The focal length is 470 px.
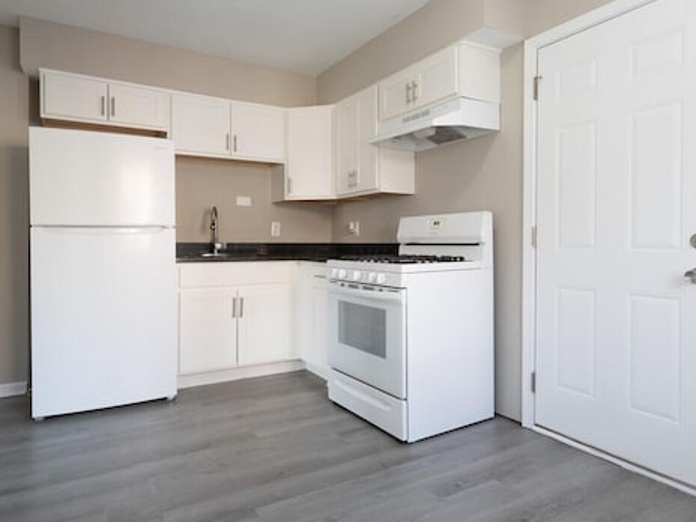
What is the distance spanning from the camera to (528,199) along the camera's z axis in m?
2.59

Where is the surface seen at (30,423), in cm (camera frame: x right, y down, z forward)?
(-179, 91, 261)

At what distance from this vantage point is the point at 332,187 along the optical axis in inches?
150

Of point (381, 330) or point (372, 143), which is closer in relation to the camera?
point (381, 330)

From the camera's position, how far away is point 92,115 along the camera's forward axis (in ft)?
10.2

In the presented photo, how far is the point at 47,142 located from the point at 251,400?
1944 millimetres

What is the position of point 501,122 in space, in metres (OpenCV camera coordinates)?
(0.88, -0.80, 2.73)

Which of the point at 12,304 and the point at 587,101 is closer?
the point at 587,101

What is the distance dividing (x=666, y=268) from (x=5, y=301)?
381cm

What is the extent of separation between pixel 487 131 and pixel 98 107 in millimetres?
2556

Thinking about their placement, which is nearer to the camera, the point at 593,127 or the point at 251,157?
the point at 593,127

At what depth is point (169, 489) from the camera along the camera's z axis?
6.34 ft

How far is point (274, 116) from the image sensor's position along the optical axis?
3.78m

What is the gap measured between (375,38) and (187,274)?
2.15 metres

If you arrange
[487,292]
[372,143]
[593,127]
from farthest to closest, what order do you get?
[372,143] → [487,292] → [593,127]

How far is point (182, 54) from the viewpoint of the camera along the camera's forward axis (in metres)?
3.48

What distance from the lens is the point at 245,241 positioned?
13.2ft

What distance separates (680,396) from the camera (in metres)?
2.04

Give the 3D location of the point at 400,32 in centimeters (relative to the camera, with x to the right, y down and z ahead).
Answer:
(35, -154, 314)

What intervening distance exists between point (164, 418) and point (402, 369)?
1.40 metres

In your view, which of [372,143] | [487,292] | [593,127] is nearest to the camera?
[593,127]

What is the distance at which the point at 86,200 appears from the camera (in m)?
2.67

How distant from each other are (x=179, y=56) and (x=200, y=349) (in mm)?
2182
